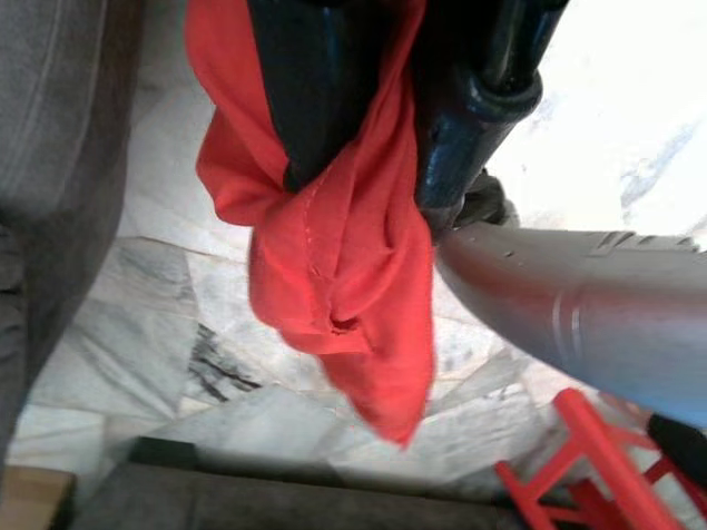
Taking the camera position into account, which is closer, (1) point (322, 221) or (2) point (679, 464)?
(1) point (322, 221)

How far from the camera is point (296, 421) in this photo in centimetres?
100.7

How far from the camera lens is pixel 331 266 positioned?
0.067 m

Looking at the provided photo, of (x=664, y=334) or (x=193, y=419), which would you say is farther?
(x=193, y=419)

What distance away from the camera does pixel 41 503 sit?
91.7 centimetres

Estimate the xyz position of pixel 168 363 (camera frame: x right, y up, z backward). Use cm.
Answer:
(-37.3, -19.9, -88.7)

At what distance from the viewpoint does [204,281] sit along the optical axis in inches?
32.16

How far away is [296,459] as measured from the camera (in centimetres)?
106.5

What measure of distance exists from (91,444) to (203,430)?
9.35 inches

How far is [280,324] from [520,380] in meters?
1.074

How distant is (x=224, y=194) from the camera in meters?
0.109

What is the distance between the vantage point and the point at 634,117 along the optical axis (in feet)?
2.498

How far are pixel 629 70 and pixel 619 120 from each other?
0.269 feet

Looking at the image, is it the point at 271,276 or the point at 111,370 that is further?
the point at 111,370

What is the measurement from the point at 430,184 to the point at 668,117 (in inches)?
36.48

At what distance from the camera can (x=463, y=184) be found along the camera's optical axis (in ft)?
0.225

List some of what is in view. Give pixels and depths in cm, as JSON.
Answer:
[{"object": "red fabric", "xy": [344, 275], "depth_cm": 6.8}]

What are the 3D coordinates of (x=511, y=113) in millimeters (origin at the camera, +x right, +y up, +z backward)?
(21, 20, -57)
